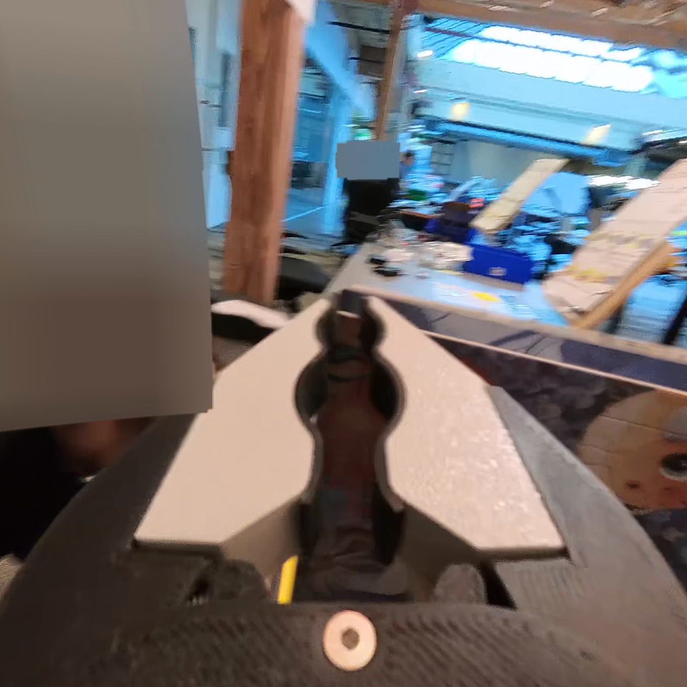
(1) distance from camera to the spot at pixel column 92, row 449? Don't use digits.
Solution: Two hundred fifty-seven millimetres.
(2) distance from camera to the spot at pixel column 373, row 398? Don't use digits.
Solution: One hundred nine millimetres.
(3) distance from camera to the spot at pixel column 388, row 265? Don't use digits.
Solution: One thousand five hundred seventy-nine millimetres.
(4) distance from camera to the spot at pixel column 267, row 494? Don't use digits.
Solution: Seventy-one millimetres.
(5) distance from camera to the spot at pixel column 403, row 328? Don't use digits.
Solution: One hundred fourteen millimetres.
